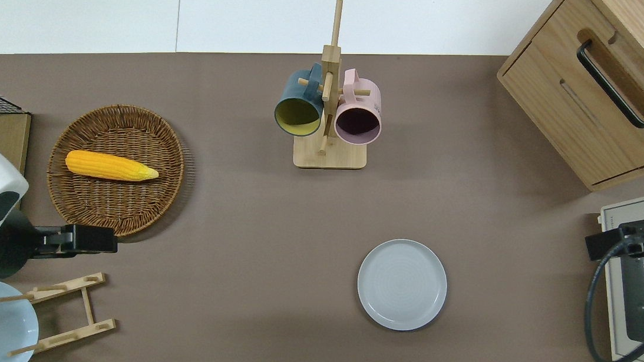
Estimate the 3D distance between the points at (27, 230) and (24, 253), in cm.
2.2
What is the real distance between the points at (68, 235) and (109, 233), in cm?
5.1
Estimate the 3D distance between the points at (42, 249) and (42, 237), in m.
0.012
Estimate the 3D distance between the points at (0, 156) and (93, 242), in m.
0.126
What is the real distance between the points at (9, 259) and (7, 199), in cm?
7.4
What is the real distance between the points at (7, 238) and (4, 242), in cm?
0.5
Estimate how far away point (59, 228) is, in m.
0.441
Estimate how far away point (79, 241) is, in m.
0.417
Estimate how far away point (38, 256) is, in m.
0.424
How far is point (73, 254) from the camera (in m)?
0.446
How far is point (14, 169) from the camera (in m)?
0.337
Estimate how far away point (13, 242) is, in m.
0.374
